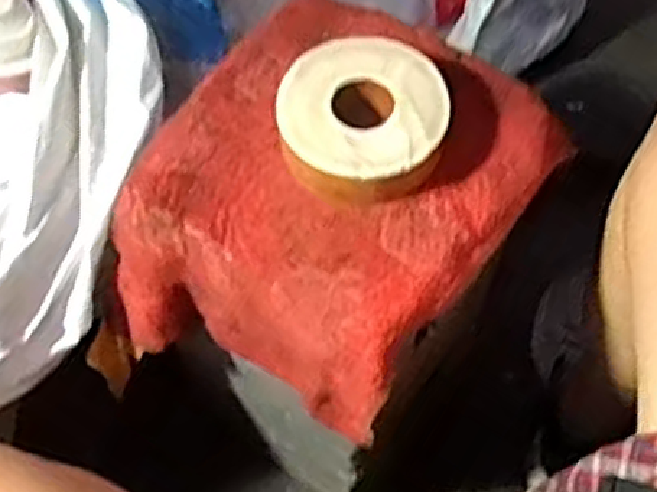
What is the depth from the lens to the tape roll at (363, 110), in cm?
54.4
